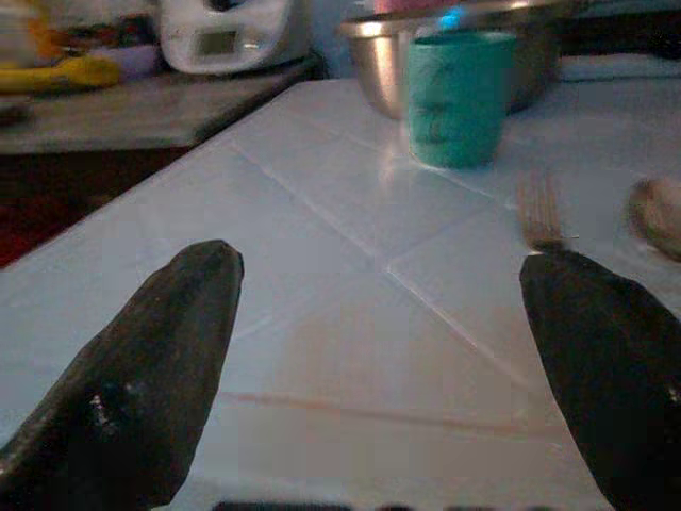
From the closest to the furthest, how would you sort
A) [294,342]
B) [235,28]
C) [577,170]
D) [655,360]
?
[655,360] < [294,342] < [577,170] < [235,28]

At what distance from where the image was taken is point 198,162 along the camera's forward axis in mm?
428

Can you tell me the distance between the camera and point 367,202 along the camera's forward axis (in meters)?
0.31

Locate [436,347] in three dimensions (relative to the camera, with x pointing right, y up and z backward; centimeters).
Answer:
(4.2, -4.1, -18.0)

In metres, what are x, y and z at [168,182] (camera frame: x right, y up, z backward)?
(-0.149, 0.059, -0.385)

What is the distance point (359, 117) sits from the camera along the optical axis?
1.665ft

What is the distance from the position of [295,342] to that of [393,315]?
4.6 cm

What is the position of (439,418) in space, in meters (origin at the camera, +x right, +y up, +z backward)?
(0.036, -0.059, -0.151)

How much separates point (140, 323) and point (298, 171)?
0.32 meters

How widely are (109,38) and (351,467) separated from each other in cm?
119.6

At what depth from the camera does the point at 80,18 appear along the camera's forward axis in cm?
104.8

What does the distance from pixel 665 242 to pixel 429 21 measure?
0.903 feet

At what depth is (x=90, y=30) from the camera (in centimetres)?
103.1

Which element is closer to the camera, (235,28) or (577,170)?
(577,170)

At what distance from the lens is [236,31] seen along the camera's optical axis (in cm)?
83.4

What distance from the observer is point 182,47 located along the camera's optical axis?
869 mm

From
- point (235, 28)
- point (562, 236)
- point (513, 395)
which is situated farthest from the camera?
point (235, 28)

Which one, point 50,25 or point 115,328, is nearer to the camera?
point 115,328

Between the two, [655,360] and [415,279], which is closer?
[655,360]

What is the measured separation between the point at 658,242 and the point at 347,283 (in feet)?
0.53

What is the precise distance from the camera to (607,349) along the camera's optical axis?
7.1cm

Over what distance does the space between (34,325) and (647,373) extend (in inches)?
10.02

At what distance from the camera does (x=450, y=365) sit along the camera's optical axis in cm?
17.1
